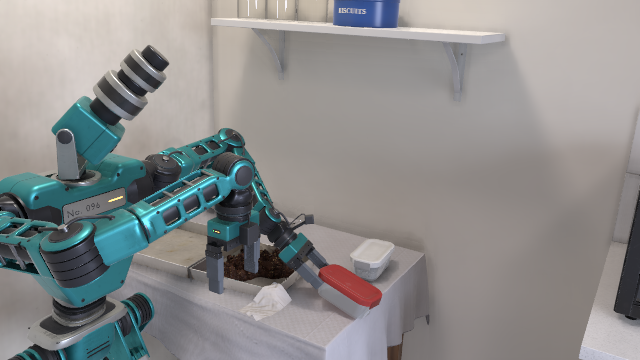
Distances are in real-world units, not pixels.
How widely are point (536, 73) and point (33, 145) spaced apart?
4.778 ft

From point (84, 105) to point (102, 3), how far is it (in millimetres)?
735

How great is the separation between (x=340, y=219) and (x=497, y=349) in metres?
0.691

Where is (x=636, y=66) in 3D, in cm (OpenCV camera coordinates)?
(82.5, -29.6, 147.1)

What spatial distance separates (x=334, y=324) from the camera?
142.5 centimetres

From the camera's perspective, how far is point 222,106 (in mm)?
2238

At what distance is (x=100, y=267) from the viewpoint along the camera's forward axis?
865 mm

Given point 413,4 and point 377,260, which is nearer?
point 377,260

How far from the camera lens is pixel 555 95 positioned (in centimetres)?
159.0

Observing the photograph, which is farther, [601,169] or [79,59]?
[79,59]

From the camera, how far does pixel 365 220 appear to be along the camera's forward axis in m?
2.017

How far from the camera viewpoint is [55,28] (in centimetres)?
162.0

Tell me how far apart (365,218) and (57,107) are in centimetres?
106.1

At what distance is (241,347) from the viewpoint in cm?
143.7

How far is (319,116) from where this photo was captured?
6.606ft

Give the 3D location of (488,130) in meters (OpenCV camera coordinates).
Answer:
(0.511, -0.150, 1.711)

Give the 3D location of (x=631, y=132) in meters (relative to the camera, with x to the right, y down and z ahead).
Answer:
(0.835, -0.127, 1.513)

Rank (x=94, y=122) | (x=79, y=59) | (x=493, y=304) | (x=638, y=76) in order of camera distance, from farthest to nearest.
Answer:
(x=493, y=304) > (x=79, y=59) > (x=638, y=76) > (x=94, y=122)

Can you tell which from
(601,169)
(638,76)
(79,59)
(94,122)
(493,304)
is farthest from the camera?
(493,304)

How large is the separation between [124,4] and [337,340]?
48.89 inches

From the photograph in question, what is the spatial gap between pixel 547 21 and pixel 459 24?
24.7cm

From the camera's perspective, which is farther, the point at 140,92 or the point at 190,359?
the point at 190,359

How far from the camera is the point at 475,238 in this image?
71.50 inches
